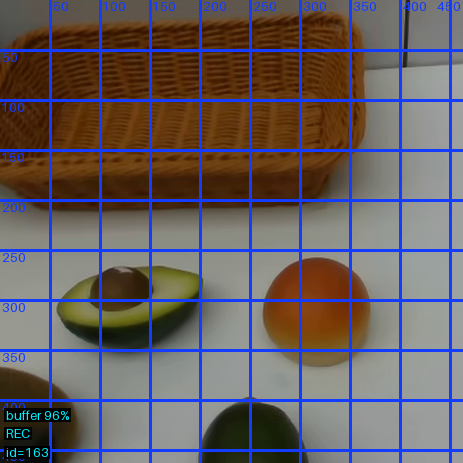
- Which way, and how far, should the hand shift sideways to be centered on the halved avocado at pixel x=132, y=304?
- 3.2 in to the left
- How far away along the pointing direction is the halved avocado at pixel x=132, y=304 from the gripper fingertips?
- around 12.2 in
